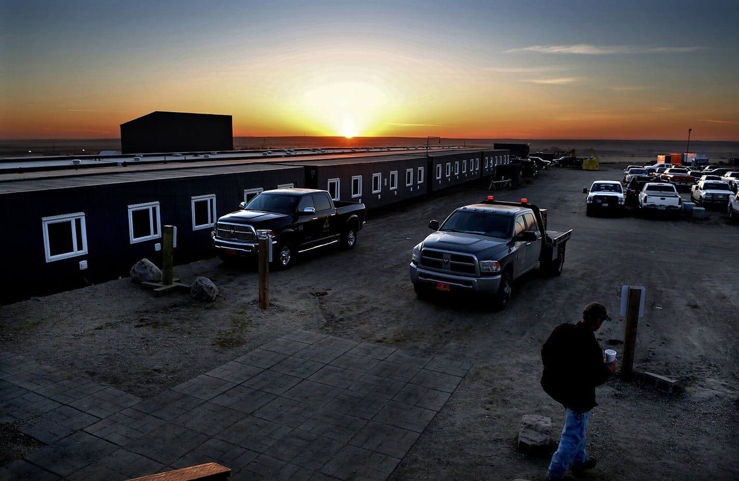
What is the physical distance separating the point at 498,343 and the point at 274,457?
535cm

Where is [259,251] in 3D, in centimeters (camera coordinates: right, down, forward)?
(-245, 24, 1173)

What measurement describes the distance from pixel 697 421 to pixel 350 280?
8960 millimetres

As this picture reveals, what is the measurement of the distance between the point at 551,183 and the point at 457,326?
4282cm

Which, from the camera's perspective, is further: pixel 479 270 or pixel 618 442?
pixel 479 270

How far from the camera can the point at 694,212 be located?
28703 mm

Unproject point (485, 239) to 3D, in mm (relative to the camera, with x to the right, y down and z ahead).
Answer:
(2692, -18, 12219)

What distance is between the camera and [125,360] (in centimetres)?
884

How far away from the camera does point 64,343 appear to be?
31.1 feet

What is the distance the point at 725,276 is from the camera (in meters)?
15.8

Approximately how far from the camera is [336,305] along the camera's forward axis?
12305 mm

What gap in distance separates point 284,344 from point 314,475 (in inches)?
161

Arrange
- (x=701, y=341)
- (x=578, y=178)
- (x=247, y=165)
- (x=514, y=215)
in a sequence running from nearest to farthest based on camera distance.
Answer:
(x=701, y=341) → (x=514, y=215) → (x=247, y=165) → (x=578, y=178)

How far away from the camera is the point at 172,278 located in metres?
13.0

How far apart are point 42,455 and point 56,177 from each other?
12.2m

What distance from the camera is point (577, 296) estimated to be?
13219 millimetres

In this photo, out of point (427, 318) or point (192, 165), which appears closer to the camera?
point (427, 318)

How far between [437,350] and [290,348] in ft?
8.81

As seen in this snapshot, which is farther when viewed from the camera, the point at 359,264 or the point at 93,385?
the point at 359,264

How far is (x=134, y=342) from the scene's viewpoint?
965 cm

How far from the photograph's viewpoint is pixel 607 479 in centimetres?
581

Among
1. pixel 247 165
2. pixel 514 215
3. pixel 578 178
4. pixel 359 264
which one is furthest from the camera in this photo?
pixel 578 178

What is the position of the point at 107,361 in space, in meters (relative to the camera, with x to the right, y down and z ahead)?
(-4.38, 2.01, 8.79)
